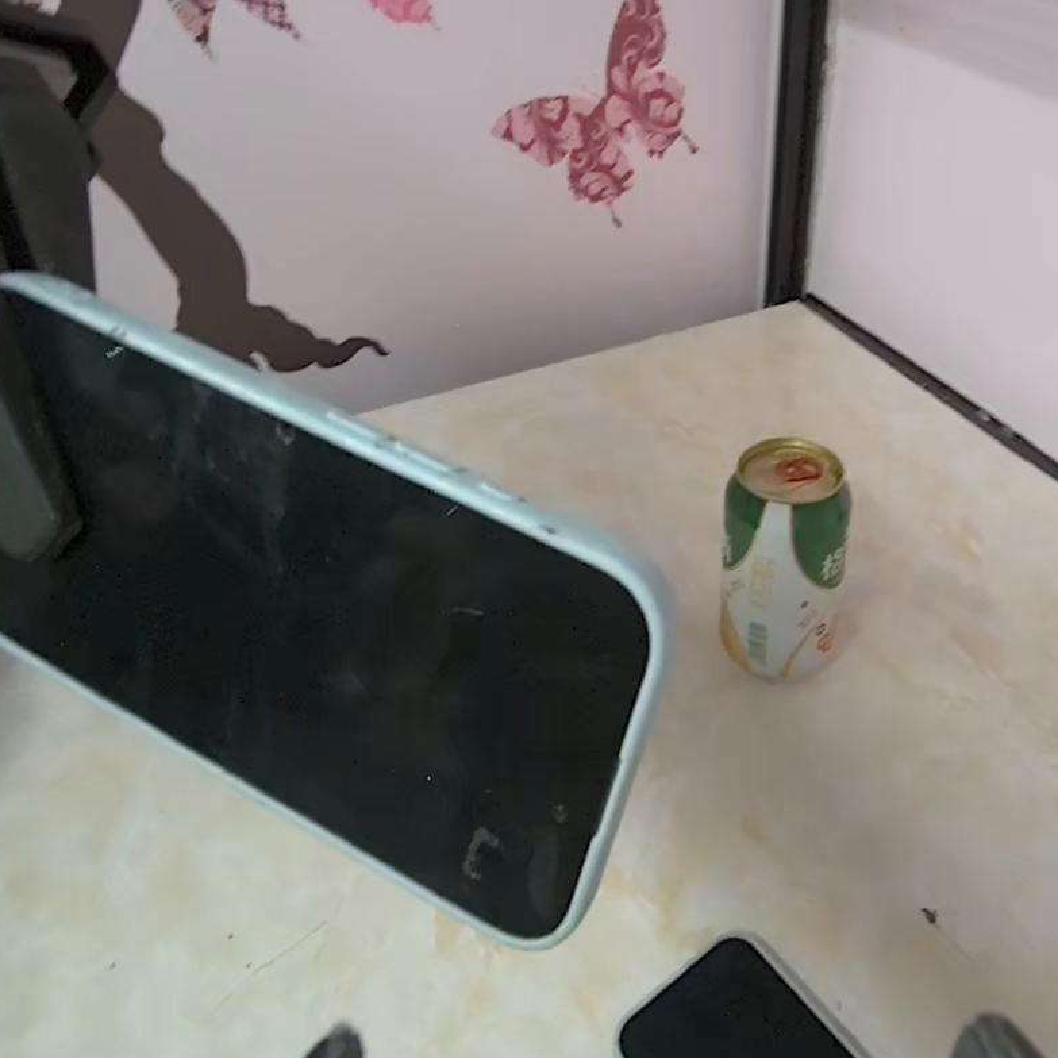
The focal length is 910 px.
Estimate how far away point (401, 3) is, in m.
0.666
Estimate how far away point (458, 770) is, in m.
0.162
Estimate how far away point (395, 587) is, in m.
0.157
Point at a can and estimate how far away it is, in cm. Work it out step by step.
Location: (785, 577)
Edge pixels: (782, 680), (788, 438)
Size in pixels = √((788 − 782)² + (680 − 438)²) = 242 px
Real size ≈ 12.2 cm
Depth = focal length × real size ÷ size in pixels = 910 × 12.2 ÷ 242 = 45.9 cm
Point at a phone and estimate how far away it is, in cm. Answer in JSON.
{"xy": [314, 624], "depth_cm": 16.6}
